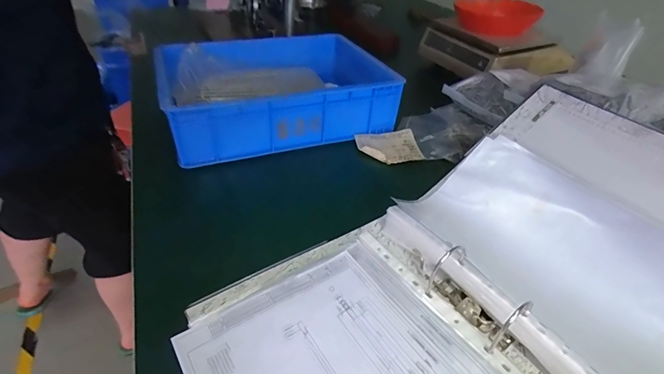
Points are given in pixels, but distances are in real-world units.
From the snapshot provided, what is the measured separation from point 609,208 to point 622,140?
108 millimetres

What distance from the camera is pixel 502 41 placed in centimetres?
84.8

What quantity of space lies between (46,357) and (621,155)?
1.330 m

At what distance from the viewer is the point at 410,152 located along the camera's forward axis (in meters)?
0.634

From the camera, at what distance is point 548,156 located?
1.676 ft

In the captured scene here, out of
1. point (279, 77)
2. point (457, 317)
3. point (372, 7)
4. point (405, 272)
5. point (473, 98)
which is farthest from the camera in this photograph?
point (372, 7)

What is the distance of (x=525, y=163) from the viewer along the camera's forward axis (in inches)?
20.01

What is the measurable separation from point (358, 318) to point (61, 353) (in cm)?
99.9

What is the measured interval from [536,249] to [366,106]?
13.68 inches

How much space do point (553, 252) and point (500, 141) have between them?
0.178m

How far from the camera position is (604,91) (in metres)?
0.535

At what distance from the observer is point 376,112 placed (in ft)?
2.135

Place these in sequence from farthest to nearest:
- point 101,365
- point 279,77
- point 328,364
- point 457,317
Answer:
point 101,365, point 279,77, point 457,317, point 328,364

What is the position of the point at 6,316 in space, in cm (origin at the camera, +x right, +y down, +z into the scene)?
(-90.9, 36.2, 100.1)

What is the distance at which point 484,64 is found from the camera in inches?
32.07

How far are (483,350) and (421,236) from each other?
13.7cm

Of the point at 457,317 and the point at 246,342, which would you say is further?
the point at 457,317

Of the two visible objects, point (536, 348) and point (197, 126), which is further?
point (197, 126)

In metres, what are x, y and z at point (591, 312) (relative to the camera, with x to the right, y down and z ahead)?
(0.278, 0.134, 0.384)

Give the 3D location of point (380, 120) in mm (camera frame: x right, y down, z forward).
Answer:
(90, -124, 666)

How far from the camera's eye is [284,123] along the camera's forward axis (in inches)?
23.69

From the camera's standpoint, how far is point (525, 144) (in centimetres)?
53.2
